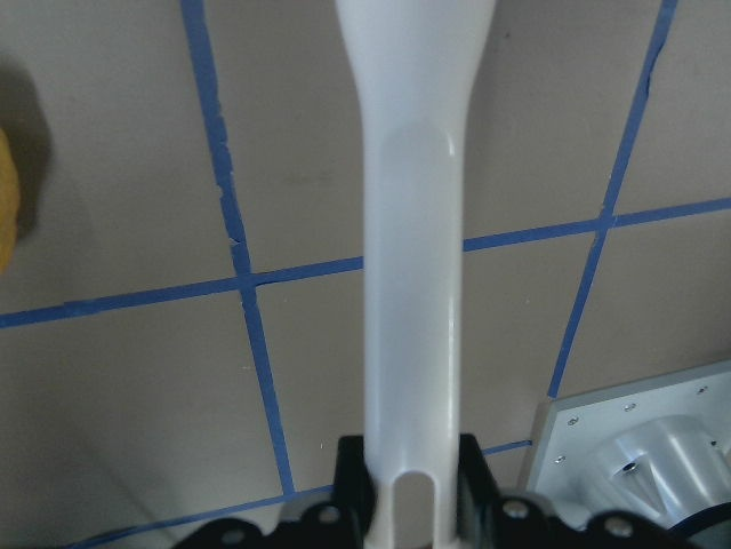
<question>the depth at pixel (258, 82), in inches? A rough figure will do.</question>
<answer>10</answer>
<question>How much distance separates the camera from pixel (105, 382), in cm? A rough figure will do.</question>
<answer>35</answer>
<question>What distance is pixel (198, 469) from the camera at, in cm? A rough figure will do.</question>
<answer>42</answer>
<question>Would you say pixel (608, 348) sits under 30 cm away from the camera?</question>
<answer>No</answer>
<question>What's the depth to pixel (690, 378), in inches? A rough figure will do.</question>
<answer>20</answer>
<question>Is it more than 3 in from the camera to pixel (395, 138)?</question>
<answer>Yes</answer>
